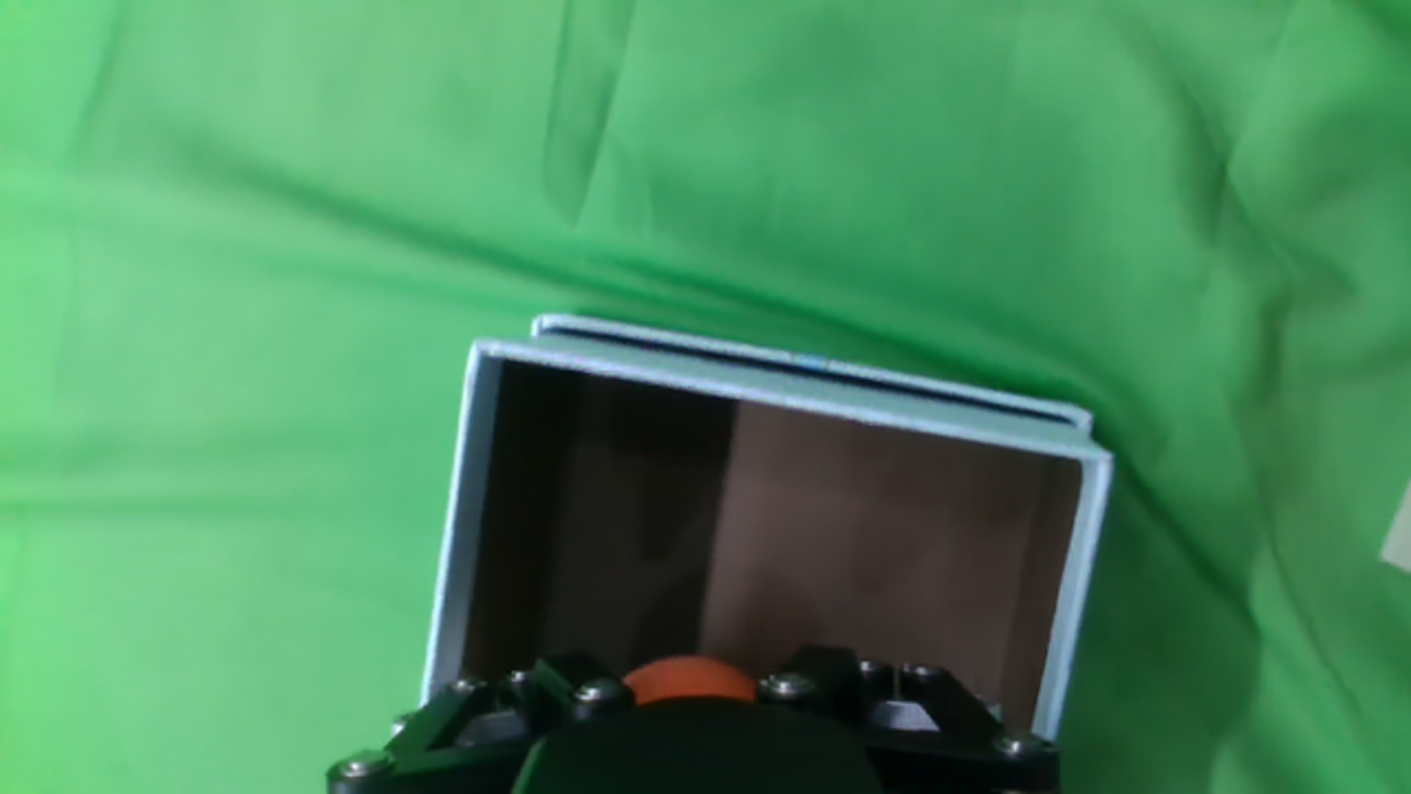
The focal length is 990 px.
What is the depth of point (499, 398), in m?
0.258
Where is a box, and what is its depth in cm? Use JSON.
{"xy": [733, 499], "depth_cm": 30.0}
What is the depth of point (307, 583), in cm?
33.2
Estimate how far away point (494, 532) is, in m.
0.273
